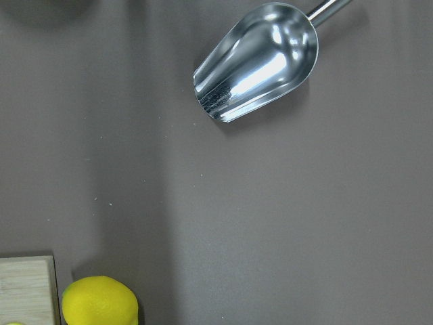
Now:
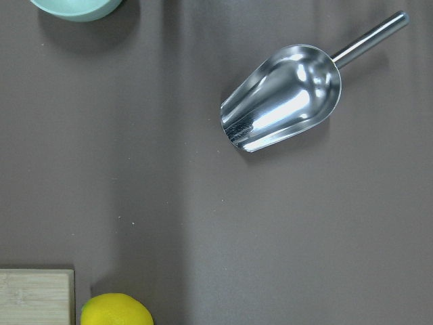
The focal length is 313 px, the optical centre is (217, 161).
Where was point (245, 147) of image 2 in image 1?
[221, 117]
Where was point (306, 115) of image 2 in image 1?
[284, 79]
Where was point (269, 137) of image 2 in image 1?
[246, 104]
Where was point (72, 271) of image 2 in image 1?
[50, 257]
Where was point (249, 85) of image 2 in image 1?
[222, 50]
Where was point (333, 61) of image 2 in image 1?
[309, 19]
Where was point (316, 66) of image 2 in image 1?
[291, 25]
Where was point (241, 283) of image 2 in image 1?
[226, 257]
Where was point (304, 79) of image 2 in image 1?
[280, 41]
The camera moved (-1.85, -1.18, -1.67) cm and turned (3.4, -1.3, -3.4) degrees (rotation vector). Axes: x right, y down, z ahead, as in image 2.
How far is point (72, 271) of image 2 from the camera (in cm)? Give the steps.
Match in image 1: (50, 257)
Lens distortion: small
With the camera's turn undone = (50, 257) rotated by (-3.4, 1.3, 3.4) degrees = (50, 266)
Disparity in x = 50 − 72 = -22 px
Pixels from centre = 50 − 217 = -167 px
Depth = (focal length × move right − pixels from centre × move ahead) / disparity = (313 × (-1.85) − (-167) × (-1.67)) / (-22) = (-579.05 − 278.89) / (-22) = -857.94 / (-22) = 39.0 cm
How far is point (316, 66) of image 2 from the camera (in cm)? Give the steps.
Match in image 1: (291, 25)
Lens distortion: small
With the camera's turn undone = (291, 25) rotated by (-3.4, 1.3, 3.4) degrees = (304, 51)
Disparity in y = 51 − 66 = -15 px
Pixels from centre = 51 − 161 = -110 px
Depth = (focal length × move down − pixels from centre × move ahead) / disparity = (313 × (-1.18) − (-110) × (-1.67)) / (-15) = (-369.34 − 183.7) / (-15) = -553.04 / (-15) = 36.9 cm
